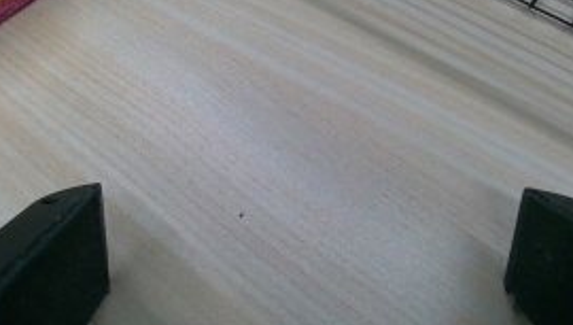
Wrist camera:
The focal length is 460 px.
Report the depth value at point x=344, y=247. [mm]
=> 104
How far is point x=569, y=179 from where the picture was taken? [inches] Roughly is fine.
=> 5
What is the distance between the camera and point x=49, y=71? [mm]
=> 125
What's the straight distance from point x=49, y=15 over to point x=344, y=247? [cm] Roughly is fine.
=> 11
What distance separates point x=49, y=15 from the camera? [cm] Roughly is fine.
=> 14
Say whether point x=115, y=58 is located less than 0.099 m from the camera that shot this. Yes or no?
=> no
